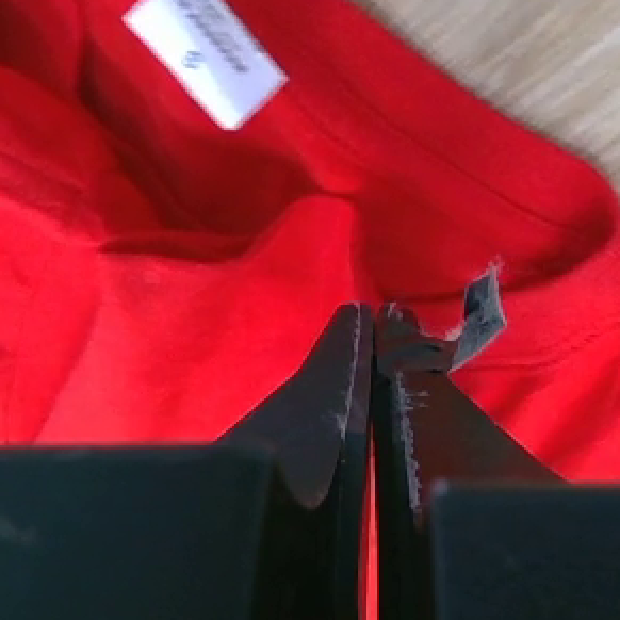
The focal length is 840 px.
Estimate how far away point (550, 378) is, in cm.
18.7
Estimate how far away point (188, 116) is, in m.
0.183
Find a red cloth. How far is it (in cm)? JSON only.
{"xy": [20, 246], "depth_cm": 22.1}
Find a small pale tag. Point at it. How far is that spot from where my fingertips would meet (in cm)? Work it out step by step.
Where the fingertips would meet: at (375, 324), depth ≈ 14.9 cm
Small pale tag: at (182, 20), depth ≈ 14.1 cm
Ahead = object depth − fingertip depth = 14.1 − 14.9 = -0.8 cm
Right of the fingertips ≈ -3.3 cm
Down from the fingertips ≈ -5.2 cm
Straight-line distance = √(ahead² + right² + down²) = √((-0.8)² + (-3.3)² + (-5.2)²) = 6.2 cm
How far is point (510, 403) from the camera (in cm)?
19.3
